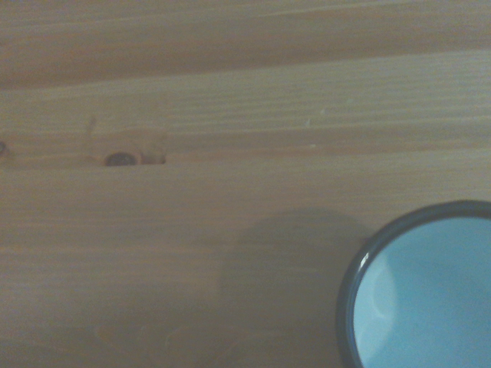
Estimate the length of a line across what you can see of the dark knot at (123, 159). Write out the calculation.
True span ~ 1.8 cm
Edge pixels: (105, 159), (136, 159)
Apparent span = 136 - 105 = 31 px
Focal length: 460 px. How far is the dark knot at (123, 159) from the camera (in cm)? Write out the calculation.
Depth = focal length * true span / apparent span = 460 * 1.8 / 31 = 26.7 cm
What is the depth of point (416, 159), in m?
0.245
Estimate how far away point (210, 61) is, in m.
0.277
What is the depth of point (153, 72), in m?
0.281
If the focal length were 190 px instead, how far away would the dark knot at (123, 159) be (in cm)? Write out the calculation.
Depth = focal length * true span / apparent span = 190 * 1.8 / 31 = 11.0 cm
